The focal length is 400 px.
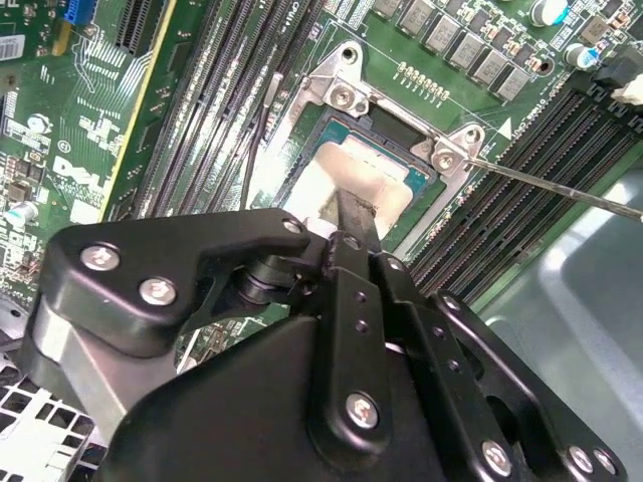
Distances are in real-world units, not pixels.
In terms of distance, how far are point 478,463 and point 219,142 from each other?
0.138 metres

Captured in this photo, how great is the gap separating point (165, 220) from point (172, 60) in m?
0.066

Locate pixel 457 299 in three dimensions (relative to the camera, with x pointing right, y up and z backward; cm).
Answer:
(4.3, -1.9, -12.4)

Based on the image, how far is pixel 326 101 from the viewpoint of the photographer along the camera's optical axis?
147 millimetres

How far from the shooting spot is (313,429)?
62mm

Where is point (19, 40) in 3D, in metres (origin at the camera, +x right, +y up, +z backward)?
(-0.088, 0.058, -0.116)

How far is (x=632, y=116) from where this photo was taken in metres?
0.138

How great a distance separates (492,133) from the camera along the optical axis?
15.5 centimetres

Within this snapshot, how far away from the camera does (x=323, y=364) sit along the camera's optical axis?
0.238 feet

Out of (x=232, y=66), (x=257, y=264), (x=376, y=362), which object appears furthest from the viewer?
(x=232, y=66)

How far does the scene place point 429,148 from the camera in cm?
15.6

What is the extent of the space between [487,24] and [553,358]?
0.418 feet

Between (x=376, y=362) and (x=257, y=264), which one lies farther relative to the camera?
(x=257, y=264)

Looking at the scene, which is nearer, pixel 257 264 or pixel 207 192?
pixel 257 264

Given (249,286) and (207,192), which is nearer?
(249,286)

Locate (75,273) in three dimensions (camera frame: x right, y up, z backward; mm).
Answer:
(-40, -6, -64)

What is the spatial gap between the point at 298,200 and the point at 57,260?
0.107m

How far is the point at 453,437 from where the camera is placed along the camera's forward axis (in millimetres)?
70

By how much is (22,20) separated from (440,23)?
0.127 metres

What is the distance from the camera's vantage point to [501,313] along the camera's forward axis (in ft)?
0.623

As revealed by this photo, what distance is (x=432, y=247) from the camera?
0.181 meters

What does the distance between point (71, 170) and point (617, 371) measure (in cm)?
22.3

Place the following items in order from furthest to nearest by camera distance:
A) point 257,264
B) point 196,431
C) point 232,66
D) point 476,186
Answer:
point 476,186 → point 232,66 → point 257,264 → point 196,431
